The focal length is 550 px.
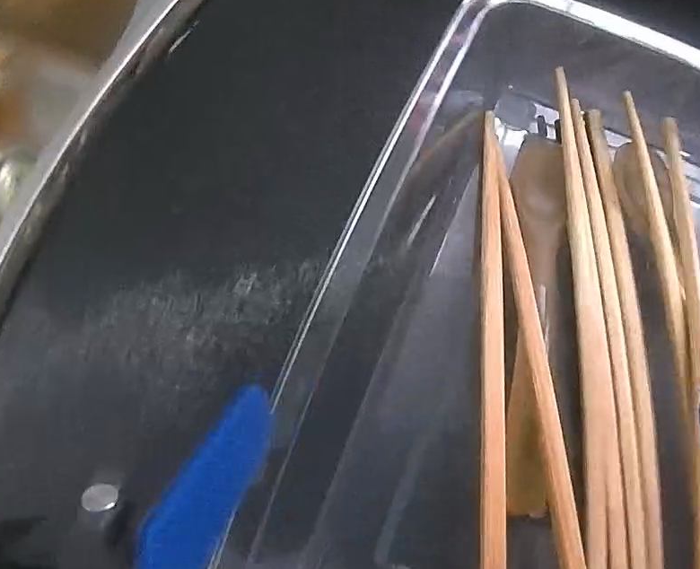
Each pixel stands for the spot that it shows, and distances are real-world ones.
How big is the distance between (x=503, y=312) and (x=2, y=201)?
0.805 ft

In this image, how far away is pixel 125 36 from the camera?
258 mm

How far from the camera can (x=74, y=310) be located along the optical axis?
22.1 cm

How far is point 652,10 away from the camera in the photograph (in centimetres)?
24.8

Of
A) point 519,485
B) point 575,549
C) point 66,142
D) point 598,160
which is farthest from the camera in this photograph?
point 66,142

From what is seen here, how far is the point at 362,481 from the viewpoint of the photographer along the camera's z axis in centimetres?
18.9

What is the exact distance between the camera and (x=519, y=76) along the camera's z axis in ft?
0.734

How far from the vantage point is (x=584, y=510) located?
17.2 centimetres

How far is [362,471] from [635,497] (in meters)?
0.097

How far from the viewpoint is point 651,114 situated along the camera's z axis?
211 mm

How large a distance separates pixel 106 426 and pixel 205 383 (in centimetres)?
4.8

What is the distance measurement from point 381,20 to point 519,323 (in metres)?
0.167

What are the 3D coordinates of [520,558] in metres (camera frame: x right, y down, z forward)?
(0.055, 0.099, 0.174)

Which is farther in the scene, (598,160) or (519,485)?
(598,160)

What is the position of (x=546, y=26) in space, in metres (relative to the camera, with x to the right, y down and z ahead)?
(0.079, -0.108, 0.202)

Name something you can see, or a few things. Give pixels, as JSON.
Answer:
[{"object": "clear plastic tray", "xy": [389, 184]}]

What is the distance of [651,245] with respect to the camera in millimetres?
193

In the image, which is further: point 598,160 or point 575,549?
point 598,160
